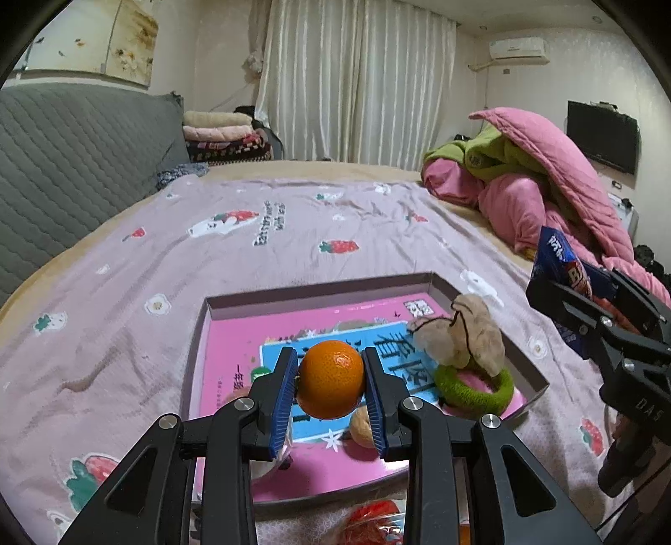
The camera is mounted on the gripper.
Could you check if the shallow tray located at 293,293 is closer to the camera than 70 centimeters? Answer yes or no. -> Yes
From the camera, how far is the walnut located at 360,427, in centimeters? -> It's roughly 15.5 centimeters from the lens.
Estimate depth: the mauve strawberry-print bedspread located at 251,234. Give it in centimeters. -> I'd say 48.4 centimeters.
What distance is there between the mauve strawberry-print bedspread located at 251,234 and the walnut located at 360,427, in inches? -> Approximately 16.6 inches.
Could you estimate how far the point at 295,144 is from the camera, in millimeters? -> Somewhere near 2382 millimeters.
